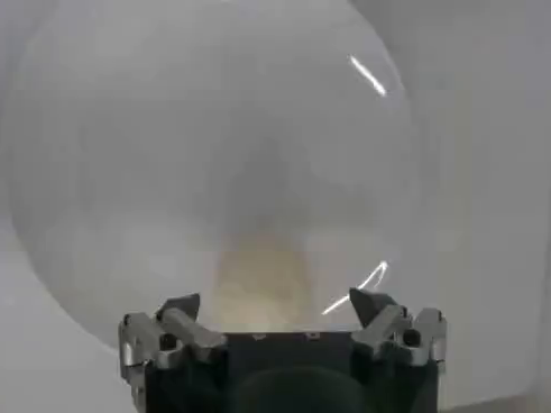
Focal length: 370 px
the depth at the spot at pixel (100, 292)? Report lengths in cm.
26.4
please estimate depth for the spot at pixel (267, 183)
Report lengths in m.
0.300
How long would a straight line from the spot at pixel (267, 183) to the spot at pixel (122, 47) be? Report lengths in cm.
14.5
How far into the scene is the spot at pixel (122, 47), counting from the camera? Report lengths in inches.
10.0
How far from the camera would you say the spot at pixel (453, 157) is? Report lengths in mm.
357
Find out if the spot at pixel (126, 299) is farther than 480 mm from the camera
no
